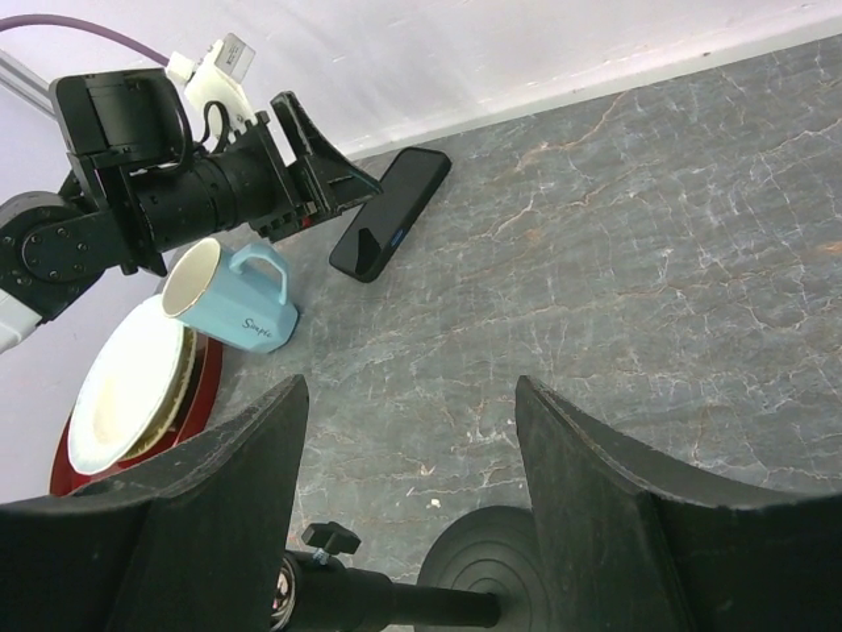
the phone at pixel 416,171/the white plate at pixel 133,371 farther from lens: The white plate
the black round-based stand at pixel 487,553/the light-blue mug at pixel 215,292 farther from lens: The light-blue mug
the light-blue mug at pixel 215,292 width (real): 12.6 centimeters
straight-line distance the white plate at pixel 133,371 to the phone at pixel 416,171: 40.3 centimeters
